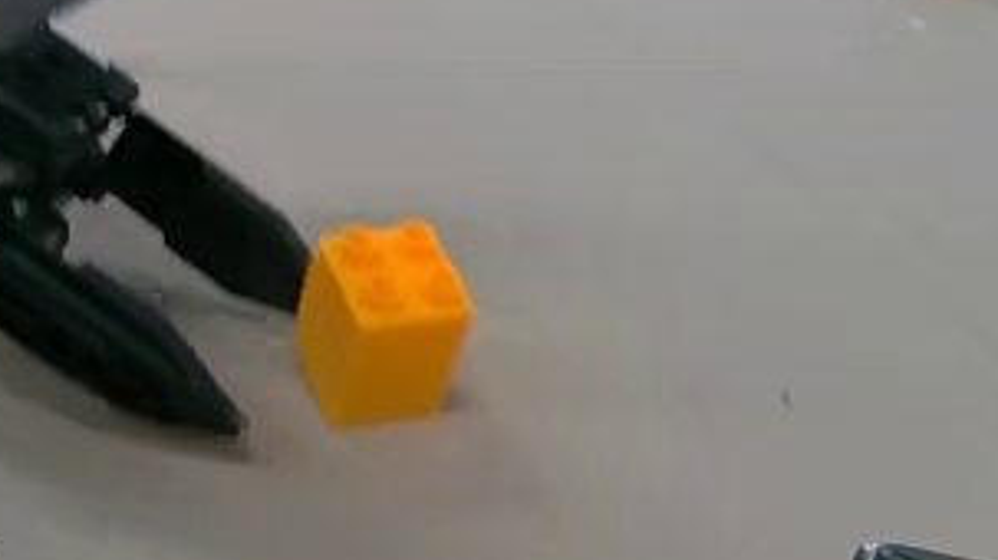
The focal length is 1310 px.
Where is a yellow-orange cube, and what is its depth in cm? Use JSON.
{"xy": [380, 304], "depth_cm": 30.2}
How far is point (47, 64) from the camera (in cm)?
31.2
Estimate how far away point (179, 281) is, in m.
0.360
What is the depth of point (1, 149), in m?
0.300
